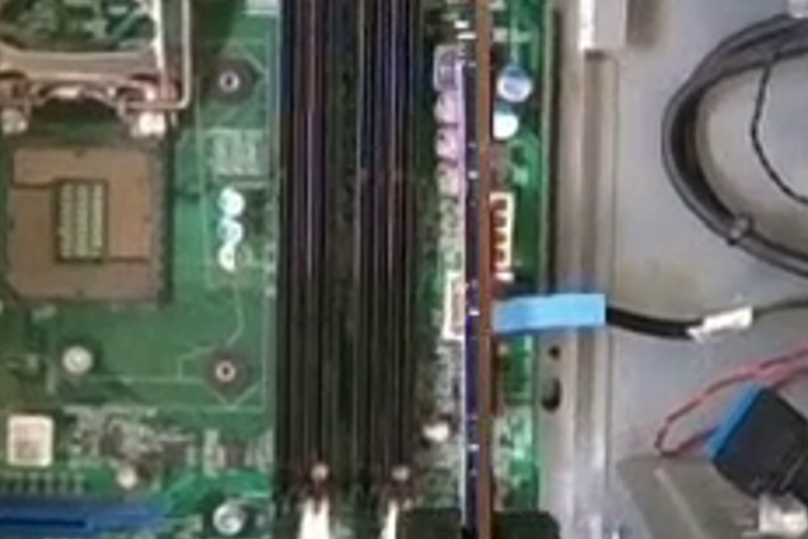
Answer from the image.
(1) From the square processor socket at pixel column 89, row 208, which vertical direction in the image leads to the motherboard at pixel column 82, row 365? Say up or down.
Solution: Down
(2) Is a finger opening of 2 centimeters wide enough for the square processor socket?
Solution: Nope
